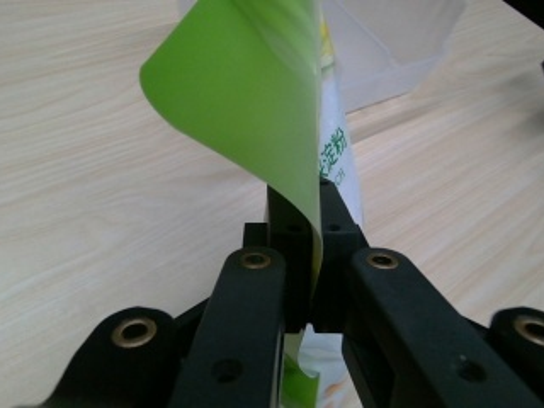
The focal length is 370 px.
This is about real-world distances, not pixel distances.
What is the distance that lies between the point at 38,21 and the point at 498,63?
0.509 m

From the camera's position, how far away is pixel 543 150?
37.7cm

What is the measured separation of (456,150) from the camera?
351mm

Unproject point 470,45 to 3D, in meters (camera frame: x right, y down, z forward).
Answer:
(0.248, -0.199, 0.459)

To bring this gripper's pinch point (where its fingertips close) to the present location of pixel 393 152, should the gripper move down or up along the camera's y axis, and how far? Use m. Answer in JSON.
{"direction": "up", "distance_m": 0.049}

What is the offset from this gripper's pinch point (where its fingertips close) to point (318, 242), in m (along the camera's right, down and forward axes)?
(0.001, 0.007, -0.029)

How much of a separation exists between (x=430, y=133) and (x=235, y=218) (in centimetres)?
21.5

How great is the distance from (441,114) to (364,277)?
0.356m

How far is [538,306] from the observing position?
27.7cm

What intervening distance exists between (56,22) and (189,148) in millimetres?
197

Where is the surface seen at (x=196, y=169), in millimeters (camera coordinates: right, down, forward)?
(-59, -27, 289)

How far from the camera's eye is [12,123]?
28.1 cm

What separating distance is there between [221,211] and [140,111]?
4.63 inches

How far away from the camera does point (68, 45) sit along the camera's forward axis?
0.338 metres

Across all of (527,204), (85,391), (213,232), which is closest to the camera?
(85,391)

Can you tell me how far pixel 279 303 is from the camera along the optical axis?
0.065 m

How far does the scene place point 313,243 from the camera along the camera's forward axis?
3.42 inches

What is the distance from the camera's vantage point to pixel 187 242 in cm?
25.5

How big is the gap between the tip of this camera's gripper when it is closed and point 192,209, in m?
0.171

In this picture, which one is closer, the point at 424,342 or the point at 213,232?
the point at 424,342

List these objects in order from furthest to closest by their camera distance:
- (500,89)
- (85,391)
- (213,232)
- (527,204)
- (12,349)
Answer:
1. (500,89)
2. (527,204)
3. (213,232)
4. (12,349)
5. (85,391)

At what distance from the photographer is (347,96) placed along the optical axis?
31.4 centimetres

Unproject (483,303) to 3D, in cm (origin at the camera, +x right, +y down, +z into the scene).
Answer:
(15.6, 7.3, 27.0)

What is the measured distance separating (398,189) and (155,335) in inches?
11.19

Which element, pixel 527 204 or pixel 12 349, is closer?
pixel 12 349

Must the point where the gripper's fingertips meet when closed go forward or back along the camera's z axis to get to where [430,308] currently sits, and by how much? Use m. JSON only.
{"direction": "back", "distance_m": 0.048}

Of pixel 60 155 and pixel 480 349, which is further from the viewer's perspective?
pixel 60 155
